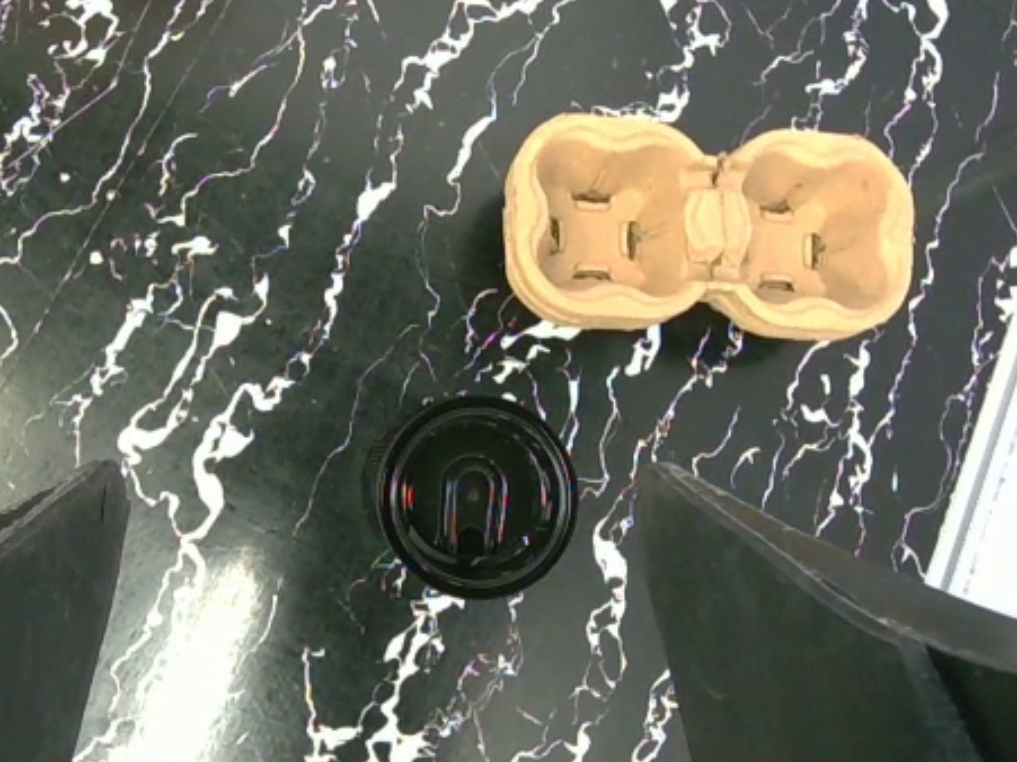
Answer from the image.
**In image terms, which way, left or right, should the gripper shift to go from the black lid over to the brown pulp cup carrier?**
Right.

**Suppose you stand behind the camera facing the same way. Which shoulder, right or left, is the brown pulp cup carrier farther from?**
Left.

